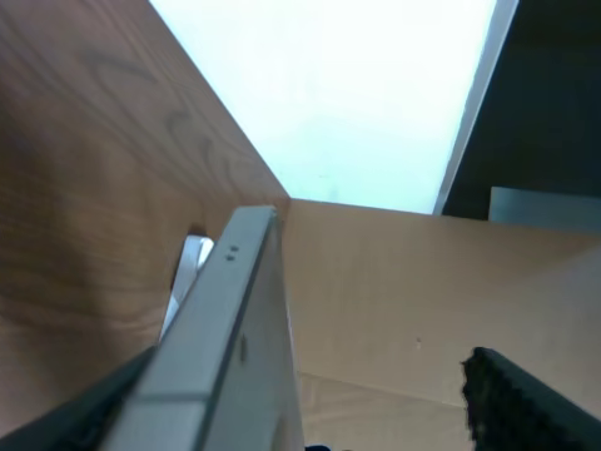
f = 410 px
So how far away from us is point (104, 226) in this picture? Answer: 43.6 cm
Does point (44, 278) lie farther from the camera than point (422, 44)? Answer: no
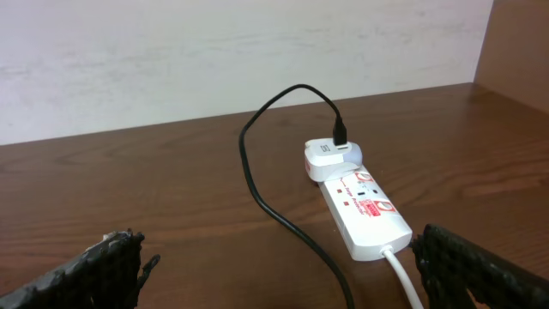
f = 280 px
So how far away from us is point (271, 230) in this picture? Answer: 31.6 cm
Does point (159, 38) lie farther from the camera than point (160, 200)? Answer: yes
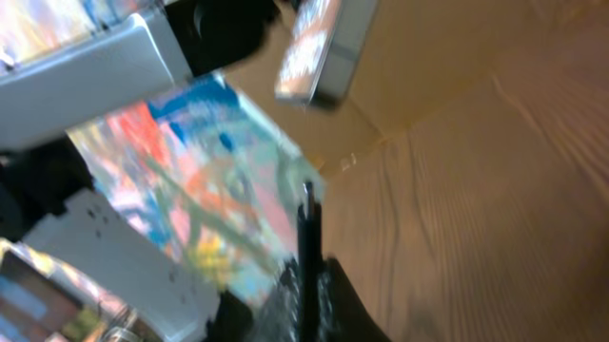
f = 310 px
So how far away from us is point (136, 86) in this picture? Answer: 22.6 cm
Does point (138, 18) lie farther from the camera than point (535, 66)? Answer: no
